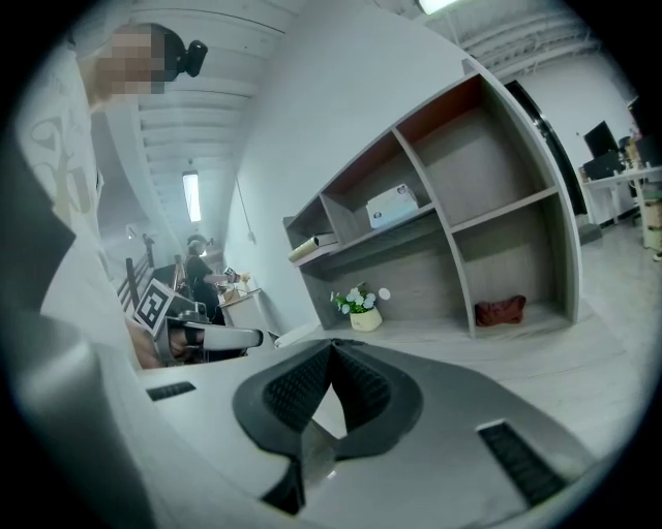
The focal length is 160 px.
Tell me the distance from the camera to pixel (x=383, y=174).
[a] 1.6 meters
[b] 0.9 meters
[c] 3.0 meters
[d] 0.5 meters
d
Depth reading at pixel (x=283, y=306)?
[a] 1.4 meters
[b] 2.4 meters
a
From where this photo was taken, how far away is pixel (x=246, y=165)?
[a] 1.3 meters
[b] 1.8 meters
[c] 0.9 meters
[d] 2.6 meters
a
